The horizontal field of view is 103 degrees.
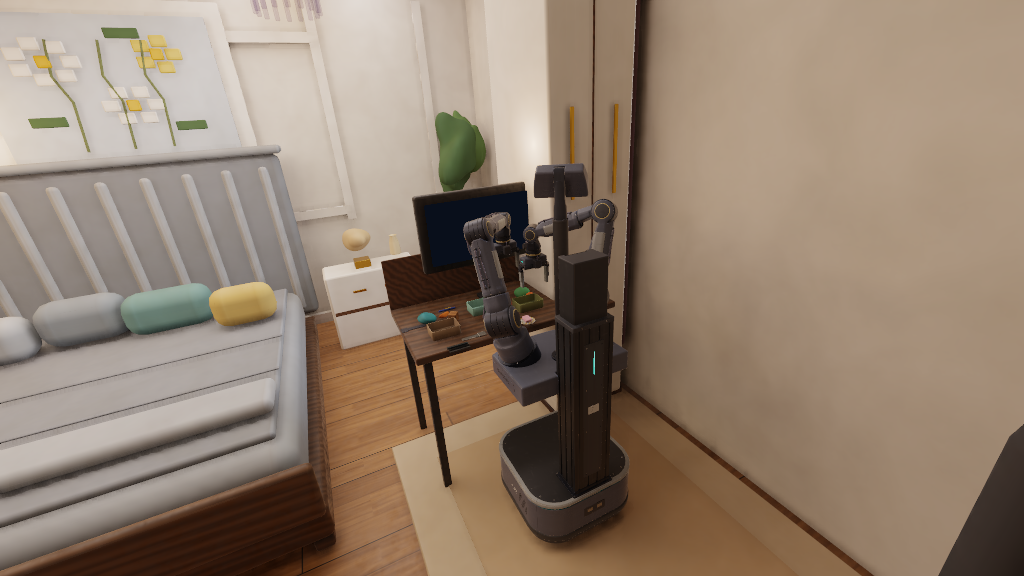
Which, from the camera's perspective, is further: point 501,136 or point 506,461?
point 501,136

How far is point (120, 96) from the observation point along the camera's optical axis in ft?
8.79

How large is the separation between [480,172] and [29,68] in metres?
3.05

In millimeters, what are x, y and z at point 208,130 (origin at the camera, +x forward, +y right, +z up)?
(2940, -2195, 1139)

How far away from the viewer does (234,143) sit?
302.9 cm

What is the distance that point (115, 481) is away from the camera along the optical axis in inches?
56.49

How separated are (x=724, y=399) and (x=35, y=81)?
436.1 cm

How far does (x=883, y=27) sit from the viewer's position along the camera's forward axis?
3.690 feet

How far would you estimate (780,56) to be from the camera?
4.505 ft

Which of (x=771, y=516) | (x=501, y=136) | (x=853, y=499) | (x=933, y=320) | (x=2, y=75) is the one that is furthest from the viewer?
(x=2, y=75)

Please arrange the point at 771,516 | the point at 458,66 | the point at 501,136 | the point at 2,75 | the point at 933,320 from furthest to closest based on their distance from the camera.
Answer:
the point at 458,66 > the point at 2,75 > the point at 501,136 > the point at 771,516 > the point at 933,320

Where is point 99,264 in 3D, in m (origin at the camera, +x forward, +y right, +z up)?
(2.752, -2.793, 0.159)

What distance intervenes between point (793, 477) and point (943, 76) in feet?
4.83

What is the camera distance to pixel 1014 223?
991 mm

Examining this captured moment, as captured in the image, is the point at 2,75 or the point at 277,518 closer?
the point at 277,518

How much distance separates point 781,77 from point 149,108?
3.69 m

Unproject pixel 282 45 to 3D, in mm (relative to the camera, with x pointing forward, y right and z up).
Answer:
(3028, -1710, 1807)

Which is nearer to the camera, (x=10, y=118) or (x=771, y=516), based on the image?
(x=771, y=516)

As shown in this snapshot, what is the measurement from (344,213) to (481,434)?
2.34 meters

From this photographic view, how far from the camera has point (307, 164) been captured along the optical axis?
334.1 centimetres

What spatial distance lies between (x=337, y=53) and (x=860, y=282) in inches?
142.41

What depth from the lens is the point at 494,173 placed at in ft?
12.21

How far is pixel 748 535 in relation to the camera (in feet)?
5.31
